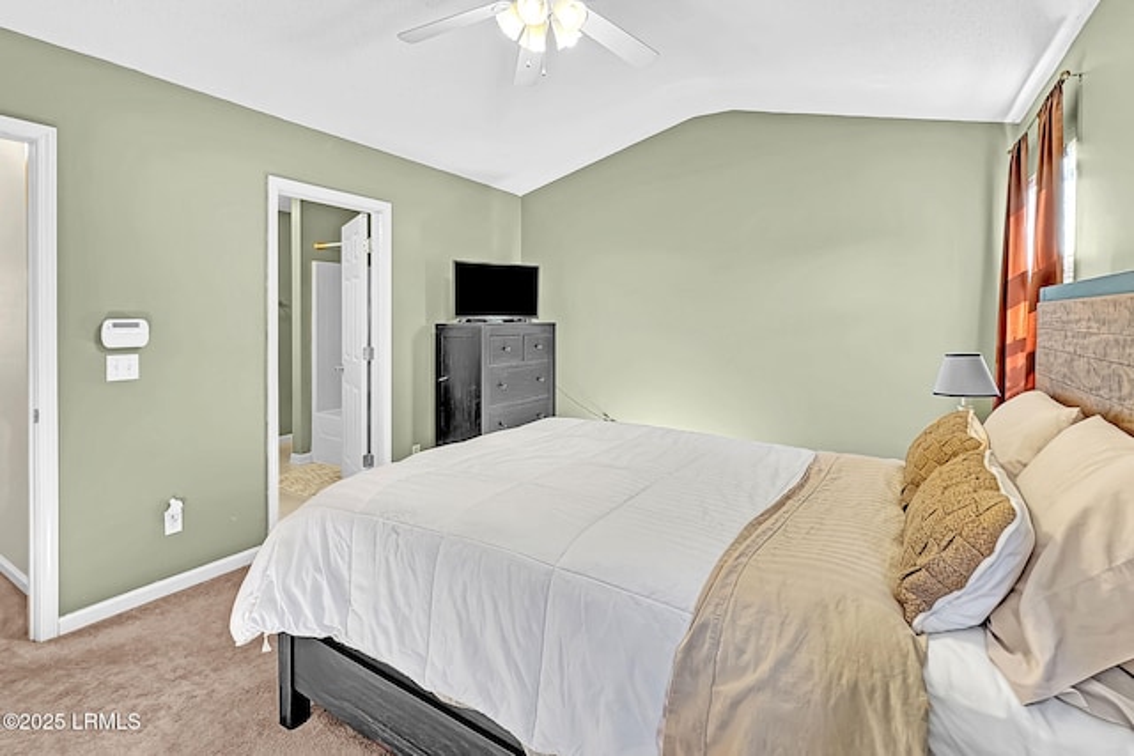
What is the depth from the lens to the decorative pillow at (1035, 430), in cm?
181.2
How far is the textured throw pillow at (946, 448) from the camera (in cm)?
188.2
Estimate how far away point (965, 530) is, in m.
1.11
